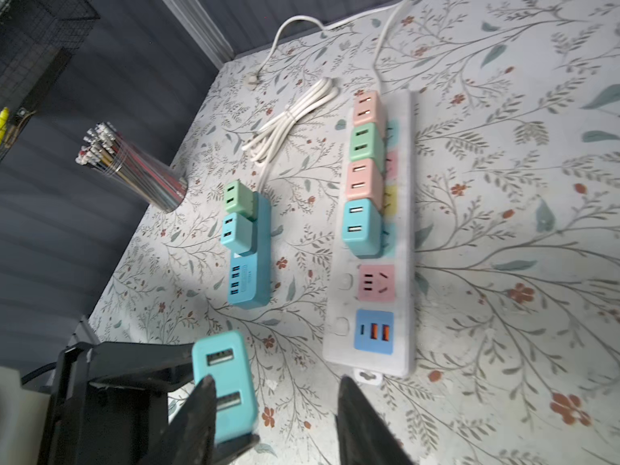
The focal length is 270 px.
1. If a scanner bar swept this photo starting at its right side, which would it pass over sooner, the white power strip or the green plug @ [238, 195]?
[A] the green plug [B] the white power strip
B
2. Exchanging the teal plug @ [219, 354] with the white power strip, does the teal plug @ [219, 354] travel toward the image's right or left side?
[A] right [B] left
A
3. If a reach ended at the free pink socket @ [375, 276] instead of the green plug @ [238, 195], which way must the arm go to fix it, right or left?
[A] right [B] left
B
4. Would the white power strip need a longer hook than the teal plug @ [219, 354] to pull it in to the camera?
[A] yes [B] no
A
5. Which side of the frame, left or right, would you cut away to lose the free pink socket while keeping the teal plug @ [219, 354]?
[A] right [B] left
A
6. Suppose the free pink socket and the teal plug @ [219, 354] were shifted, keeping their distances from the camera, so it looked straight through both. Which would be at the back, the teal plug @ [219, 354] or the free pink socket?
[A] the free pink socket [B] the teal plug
A
